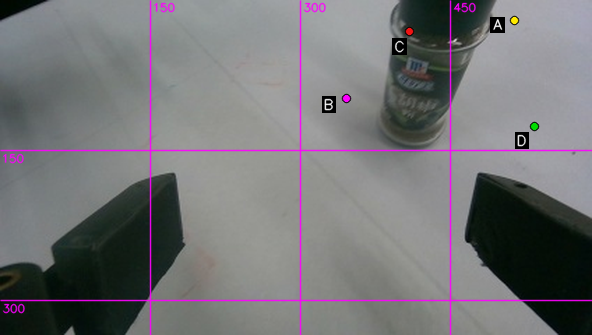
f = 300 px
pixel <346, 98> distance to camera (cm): 22
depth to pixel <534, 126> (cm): 19
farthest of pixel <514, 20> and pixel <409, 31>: pixel <514, 20>
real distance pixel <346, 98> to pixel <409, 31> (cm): 9
